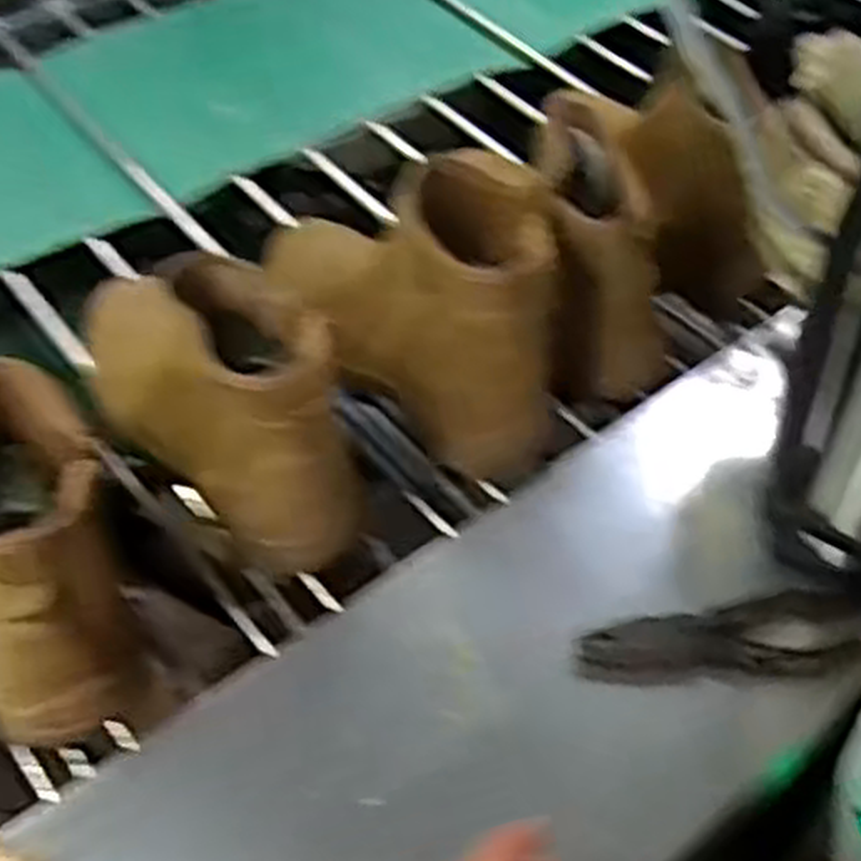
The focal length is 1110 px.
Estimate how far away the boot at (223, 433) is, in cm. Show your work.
Edge pixels: (98, 284), (359, 535)
True size ≈ 23.0 cm
Size in pixels = √((359 - 98)² + (535 - 284)²) = 362 px
Depth = focal length · true size / size in pixels = 1110 · 23.0 / 362 = 70.5 cm
